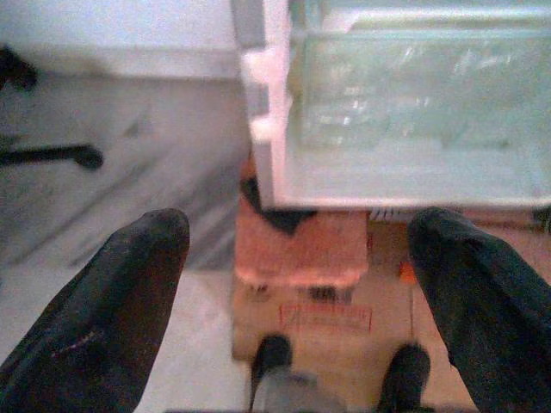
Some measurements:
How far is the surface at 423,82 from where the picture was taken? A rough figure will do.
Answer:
About 42 cm.
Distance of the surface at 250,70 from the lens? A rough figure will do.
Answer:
About 24 cm.
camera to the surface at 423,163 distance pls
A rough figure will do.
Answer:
About 49 cm.
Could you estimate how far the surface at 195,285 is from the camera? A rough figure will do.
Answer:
About 69 cm.
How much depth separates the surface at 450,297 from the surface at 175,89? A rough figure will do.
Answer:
About 78 cm.
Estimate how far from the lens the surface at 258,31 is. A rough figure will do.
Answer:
About 21 cm.
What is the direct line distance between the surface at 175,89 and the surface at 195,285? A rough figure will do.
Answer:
About 48 cm.
